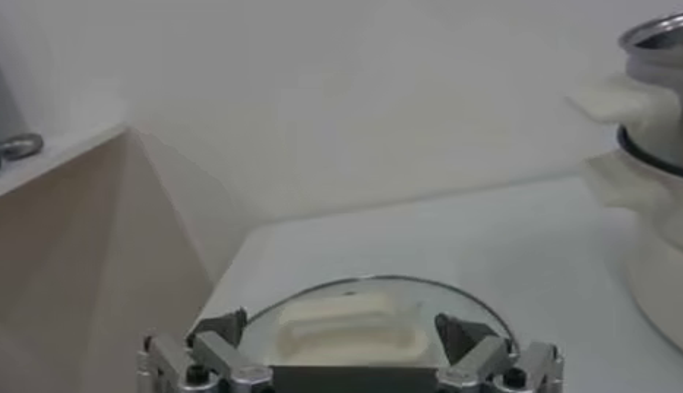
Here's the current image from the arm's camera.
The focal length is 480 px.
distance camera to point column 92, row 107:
0.741 meters.
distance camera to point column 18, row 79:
0.739 meters.
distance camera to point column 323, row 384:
0.157 meters.
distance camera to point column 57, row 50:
0.715 meters.
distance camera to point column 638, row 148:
0.343 meters.
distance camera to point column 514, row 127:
0.684 meters.
